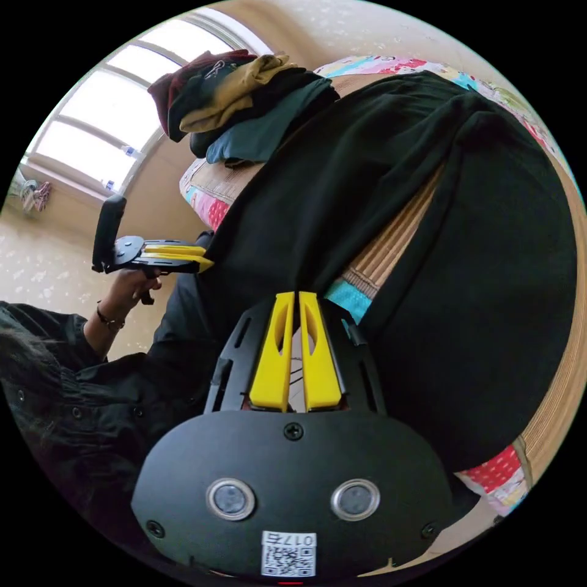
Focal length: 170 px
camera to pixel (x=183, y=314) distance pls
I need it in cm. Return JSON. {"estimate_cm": 32.2}
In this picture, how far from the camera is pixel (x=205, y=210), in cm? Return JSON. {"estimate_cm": 40.2}
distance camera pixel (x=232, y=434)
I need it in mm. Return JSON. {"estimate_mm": 42}
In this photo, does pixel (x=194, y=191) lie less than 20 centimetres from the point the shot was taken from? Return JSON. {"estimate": false}
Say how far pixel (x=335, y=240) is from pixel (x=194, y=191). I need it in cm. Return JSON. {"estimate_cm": 60.8}
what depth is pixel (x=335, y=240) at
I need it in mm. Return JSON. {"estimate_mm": 183}
